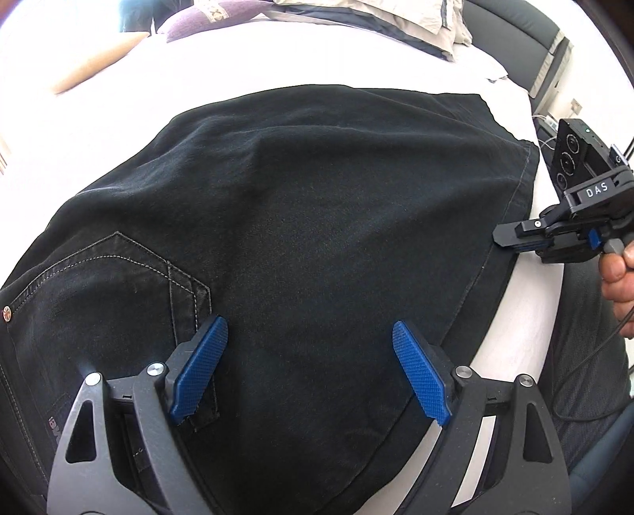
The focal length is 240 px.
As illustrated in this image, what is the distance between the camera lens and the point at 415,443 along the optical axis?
0.331ft

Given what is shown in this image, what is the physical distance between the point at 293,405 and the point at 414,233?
0.399 feet

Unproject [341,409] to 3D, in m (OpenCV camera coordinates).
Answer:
(0.013, 0.080, 0.109)

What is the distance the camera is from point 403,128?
0.19 metres

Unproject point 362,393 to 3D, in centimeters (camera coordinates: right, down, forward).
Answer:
(2.5, 7.2, 11.3)

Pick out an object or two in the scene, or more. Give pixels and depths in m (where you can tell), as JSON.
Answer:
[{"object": "stitched back pocket", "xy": [118, 293]}, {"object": "purple pillow", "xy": [214, 17]}, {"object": "white bed", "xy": [118, 99]}, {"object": "black pants", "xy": [300, 221], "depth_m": 0.141}]

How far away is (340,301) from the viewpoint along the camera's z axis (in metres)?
0.13

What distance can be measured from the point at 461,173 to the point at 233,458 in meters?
0.26

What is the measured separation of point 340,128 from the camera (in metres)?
0.17

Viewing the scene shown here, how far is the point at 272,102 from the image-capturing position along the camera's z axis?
17.9 centimetres

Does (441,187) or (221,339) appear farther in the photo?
(441,187)

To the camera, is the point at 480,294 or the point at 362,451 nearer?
the point at 362,451

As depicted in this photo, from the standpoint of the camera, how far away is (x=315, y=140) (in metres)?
0.16

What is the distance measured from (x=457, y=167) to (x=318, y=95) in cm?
13.8

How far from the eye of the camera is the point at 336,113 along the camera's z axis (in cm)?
18.3

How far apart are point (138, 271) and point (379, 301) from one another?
0.428 ft

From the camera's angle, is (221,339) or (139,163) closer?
(221,339)

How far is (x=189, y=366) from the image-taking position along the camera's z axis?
0.07 meters
